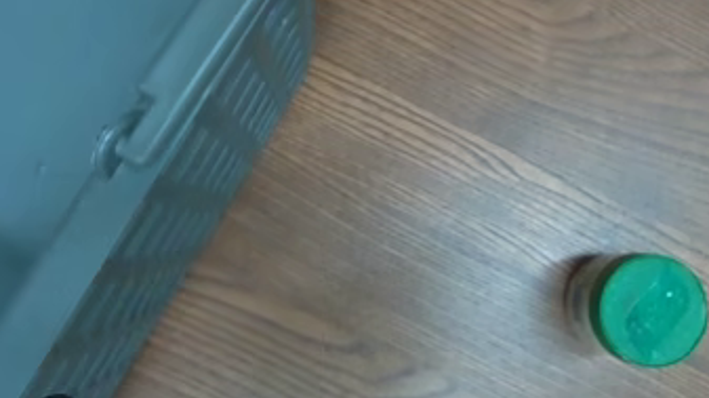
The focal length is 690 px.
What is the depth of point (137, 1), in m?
0.471
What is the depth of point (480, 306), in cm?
47.1
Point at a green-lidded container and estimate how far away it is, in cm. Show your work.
Location: (634, 293)
Edge pixels: (637, 255), (637, 365)
Size in pixels = 365 - 255 = 110 px
True size ≈ 6.3 cm
Depth = focal length × true size / size in pixels = 690 × 6.3 / 110 = 39.5 cm
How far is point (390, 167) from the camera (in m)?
0.475
